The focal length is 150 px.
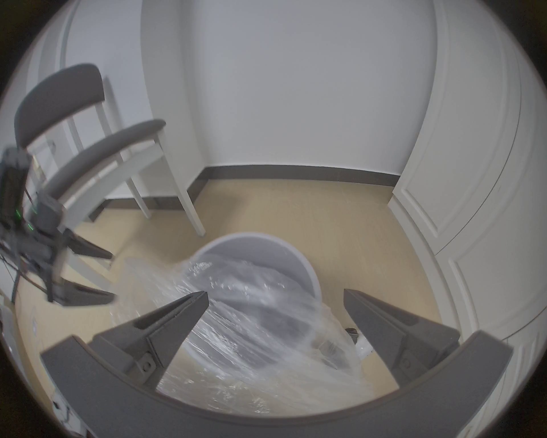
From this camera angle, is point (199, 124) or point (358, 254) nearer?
point (358, 254)

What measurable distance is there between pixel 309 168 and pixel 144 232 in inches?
37.17

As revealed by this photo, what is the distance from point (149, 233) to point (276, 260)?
66.4 centimetres

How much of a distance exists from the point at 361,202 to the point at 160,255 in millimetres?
989

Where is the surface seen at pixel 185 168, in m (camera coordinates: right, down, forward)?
(-0.420, -0.248, 0.617)

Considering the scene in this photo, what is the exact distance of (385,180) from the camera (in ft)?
2.663

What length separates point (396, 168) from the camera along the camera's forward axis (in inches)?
29.34

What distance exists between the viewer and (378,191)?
804 mm

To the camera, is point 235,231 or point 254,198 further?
point 254,198

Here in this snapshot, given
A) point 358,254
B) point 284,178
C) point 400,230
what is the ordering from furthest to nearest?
point 284,178 → point 400,230 → point 358,254

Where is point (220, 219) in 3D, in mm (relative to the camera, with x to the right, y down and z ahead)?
(-237, -2, 636)

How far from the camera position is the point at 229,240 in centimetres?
26.7

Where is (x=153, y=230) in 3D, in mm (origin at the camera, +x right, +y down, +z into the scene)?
(-581, 49, 585)

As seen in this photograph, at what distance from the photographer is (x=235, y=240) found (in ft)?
0.890

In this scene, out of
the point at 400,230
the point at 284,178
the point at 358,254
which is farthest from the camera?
the point at 284,178

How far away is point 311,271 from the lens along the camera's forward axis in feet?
0.727

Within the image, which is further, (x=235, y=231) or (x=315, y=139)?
(x=315, y=139)

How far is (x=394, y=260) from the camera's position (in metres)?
0.480

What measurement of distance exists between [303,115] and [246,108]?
26.9cm

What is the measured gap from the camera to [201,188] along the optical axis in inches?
30.58

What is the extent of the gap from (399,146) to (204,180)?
118.4 cm

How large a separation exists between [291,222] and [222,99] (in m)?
0.655

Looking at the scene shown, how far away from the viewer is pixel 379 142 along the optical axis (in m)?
0.649
